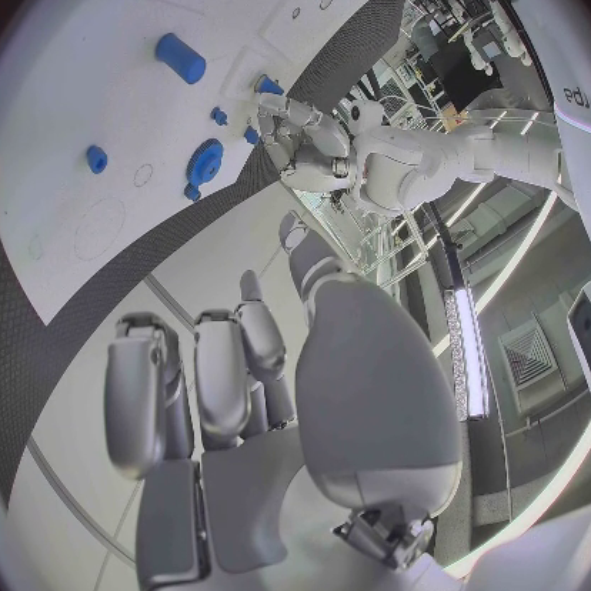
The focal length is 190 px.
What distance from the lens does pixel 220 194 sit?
1.325ft

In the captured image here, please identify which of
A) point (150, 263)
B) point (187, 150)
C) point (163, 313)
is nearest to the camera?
point (187, 150)

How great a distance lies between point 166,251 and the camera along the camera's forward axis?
0.341 metres

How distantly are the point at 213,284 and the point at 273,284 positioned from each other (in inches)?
17.40

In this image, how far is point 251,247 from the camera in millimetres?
1314

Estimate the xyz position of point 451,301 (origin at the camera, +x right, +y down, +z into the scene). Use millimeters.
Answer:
(565, 8, 561)

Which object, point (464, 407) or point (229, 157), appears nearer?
point (229, 157)

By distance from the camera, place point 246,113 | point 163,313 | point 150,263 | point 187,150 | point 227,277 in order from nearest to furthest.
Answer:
point 187,150 → point 246,113 → point 150,263 → point 163,313 → point 227,277

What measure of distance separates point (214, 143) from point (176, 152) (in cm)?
6.1

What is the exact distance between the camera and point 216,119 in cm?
18.9

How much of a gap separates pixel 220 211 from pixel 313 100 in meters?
0.330

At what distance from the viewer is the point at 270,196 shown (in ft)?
4.573

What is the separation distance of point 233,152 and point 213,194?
9.7 cm

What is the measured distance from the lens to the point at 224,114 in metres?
0.189

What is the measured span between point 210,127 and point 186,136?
1.57 inches

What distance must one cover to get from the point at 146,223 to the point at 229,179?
20.6cm

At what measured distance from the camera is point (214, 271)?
1166mm

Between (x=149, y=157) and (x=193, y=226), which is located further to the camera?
(x=193, y=226)

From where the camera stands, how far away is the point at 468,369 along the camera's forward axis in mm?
457

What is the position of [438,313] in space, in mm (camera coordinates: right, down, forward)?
(2103, 176, 2359)

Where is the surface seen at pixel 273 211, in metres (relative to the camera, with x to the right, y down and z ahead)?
(-0.167, -0.504, 1.406)

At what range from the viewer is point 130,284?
0.891 feet

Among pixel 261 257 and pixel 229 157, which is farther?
pixel 261 257
